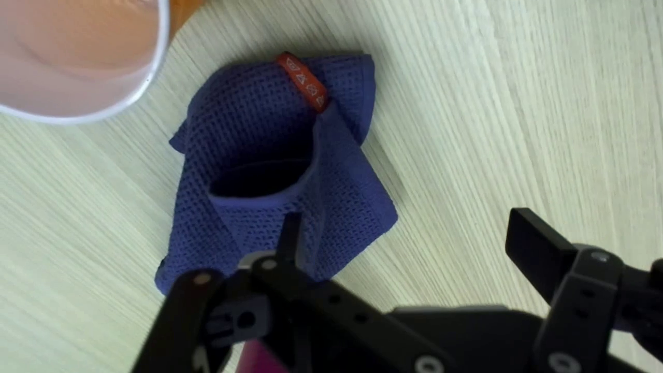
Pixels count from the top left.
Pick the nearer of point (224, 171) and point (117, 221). point (224, 171)
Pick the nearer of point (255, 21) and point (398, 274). point (255, 21)
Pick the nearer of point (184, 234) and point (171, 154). point (184, 234)
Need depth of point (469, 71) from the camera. approximately 0.250 metres
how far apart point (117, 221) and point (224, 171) approximately 0.146 metres
